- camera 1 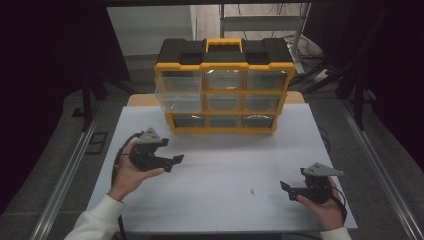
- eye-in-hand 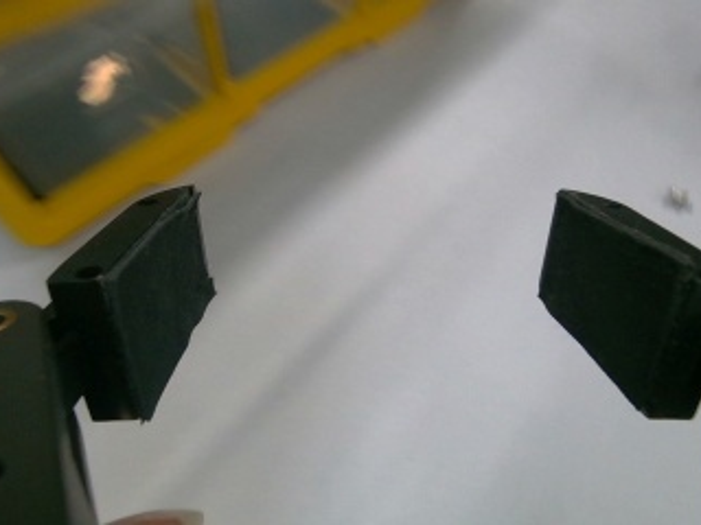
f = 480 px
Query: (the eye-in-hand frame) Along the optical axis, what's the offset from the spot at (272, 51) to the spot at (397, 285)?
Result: -4cm
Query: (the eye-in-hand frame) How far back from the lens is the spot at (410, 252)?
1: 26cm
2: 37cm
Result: 1: 26cm
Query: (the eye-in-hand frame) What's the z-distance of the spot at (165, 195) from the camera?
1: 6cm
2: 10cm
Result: 2: 10cm
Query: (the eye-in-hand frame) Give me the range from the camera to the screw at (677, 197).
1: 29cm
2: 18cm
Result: 1: 29cm
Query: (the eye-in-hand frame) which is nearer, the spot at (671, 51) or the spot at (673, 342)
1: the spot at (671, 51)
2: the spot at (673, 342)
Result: 2: the spot at (673, 342)
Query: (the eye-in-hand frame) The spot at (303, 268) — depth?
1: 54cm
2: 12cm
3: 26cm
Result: 3: 26cm
